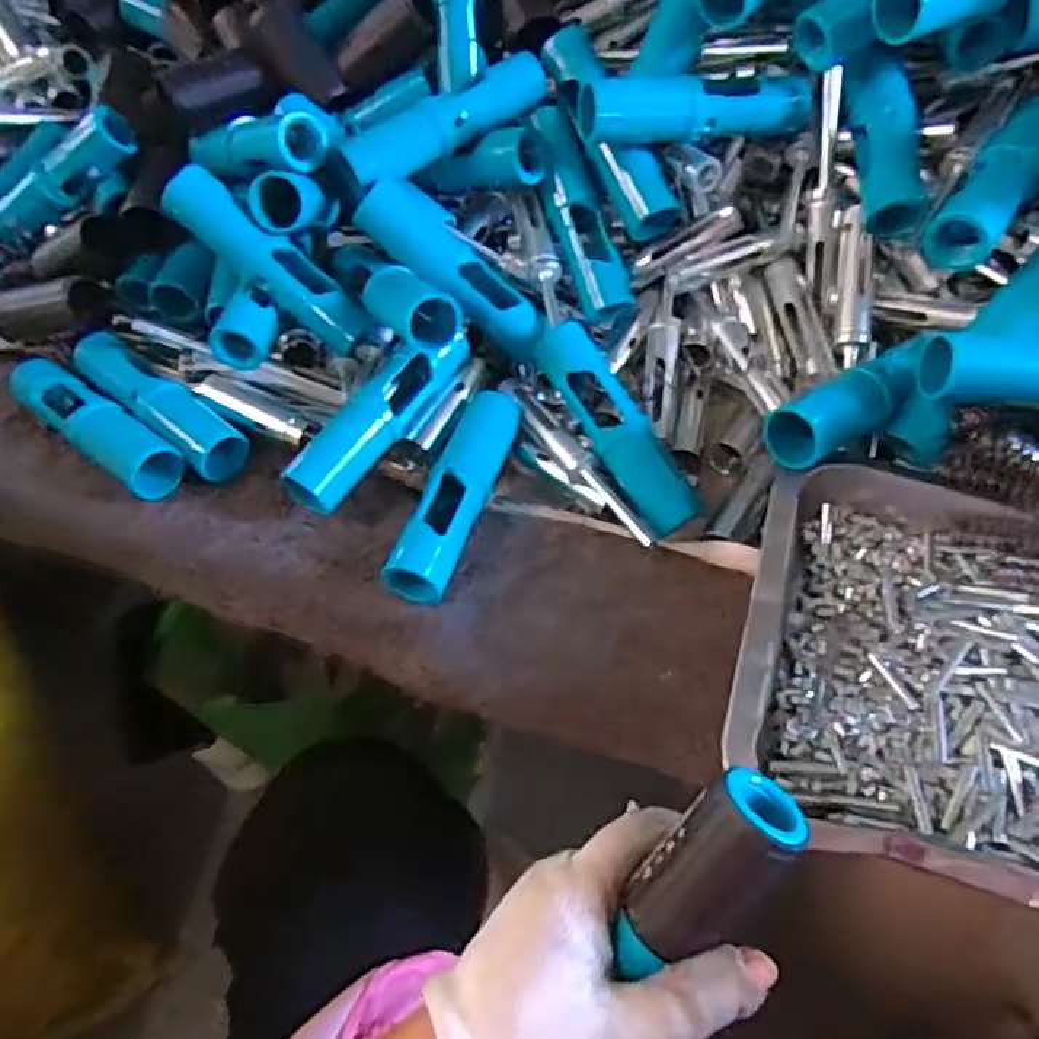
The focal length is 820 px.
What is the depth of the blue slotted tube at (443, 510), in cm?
40.7
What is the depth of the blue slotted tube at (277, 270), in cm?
43.3
